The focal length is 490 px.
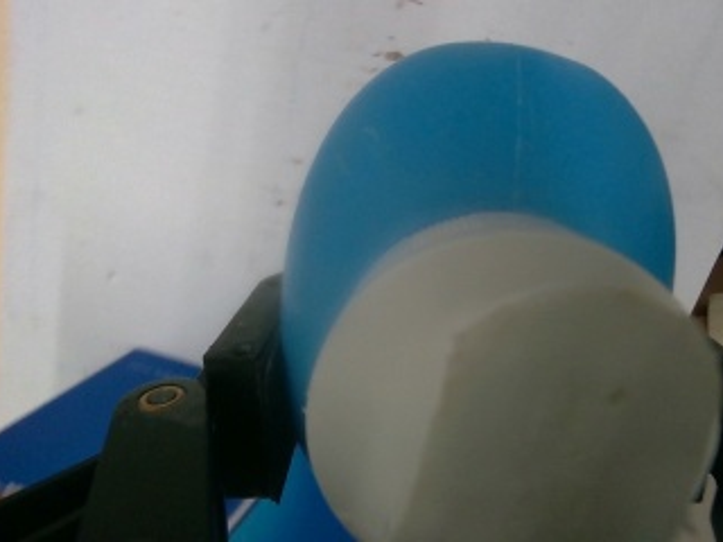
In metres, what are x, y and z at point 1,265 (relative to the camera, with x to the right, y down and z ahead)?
(-0.268, -0.004, 0.384)

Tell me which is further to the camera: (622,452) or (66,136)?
(66,136)

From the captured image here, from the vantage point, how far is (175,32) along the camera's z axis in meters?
0.32

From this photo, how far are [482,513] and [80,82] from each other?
0.38 m

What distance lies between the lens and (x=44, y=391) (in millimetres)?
406

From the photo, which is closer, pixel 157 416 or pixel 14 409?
pixel 157 416

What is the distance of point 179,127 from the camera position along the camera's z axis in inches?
13.24

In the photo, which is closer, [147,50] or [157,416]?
[157,416]

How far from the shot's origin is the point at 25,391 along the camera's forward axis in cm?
40.9

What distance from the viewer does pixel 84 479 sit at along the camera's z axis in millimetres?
71

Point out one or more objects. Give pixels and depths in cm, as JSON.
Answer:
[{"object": "white cap", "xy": [516, 385], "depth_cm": 5.5}]

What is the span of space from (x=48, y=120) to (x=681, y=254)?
0.44 meters

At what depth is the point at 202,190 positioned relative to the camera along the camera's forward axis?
346mm

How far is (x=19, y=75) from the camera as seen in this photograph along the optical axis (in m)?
0.34

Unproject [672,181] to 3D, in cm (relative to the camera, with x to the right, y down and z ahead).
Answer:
(20.0, -5.7, 30.1)

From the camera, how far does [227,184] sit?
0.34 meters

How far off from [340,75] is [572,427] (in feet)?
0.97

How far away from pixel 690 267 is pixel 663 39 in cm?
14.7
